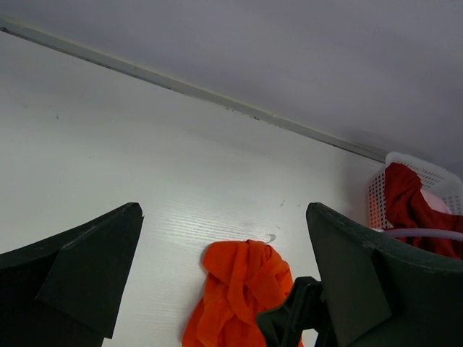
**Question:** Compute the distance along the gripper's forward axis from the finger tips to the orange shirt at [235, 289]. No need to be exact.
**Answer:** 6cm

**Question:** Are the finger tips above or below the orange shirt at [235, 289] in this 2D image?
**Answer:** above

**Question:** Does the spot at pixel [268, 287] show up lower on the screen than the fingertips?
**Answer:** yes

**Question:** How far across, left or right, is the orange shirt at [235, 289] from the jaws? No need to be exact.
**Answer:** 1cm right

